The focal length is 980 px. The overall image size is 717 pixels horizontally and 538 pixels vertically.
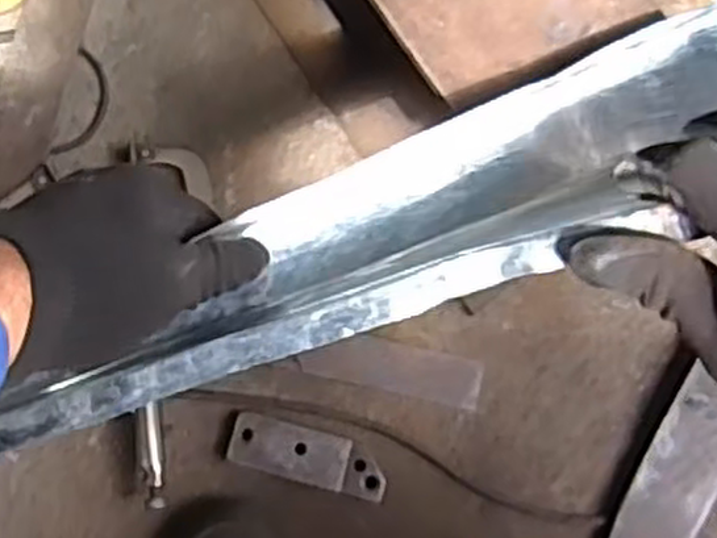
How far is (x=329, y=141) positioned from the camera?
0.768 m

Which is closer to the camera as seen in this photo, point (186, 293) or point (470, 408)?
point (186, 293)

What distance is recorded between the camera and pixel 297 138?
77.0 cm

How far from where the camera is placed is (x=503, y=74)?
1.702 ft

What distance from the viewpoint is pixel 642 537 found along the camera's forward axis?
2.397 feet

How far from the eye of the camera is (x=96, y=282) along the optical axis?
37.8 centimetres

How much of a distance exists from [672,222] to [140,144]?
0.465 meters

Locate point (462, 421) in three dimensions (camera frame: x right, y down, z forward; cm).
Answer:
(7.6, 11.3, 74.0)

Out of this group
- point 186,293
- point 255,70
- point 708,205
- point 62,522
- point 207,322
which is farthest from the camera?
point 255,70

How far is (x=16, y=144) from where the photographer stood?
28.75 inches

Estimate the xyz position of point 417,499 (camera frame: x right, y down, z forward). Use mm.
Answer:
(43, 169, 731)

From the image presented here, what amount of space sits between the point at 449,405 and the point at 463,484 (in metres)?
0.058

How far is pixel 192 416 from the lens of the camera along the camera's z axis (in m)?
0.724

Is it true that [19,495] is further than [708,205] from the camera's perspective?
Yes

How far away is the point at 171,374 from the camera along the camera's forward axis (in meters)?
0.454

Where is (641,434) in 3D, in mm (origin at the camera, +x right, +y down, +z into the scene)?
(208, 122, 746)

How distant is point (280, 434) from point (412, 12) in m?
0.326

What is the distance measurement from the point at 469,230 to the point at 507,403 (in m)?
0.275

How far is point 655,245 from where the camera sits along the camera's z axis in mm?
387

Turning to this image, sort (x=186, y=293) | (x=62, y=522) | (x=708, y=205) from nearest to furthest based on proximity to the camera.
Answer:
(x=708, y=205)
(x=186, y=293)
(x=62, y=522)

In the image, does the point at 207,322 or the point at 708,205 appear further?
the point at 207,322

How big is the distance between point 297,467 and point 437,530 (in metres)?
0.115

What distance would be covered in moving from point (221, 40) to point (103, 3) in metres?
0.100
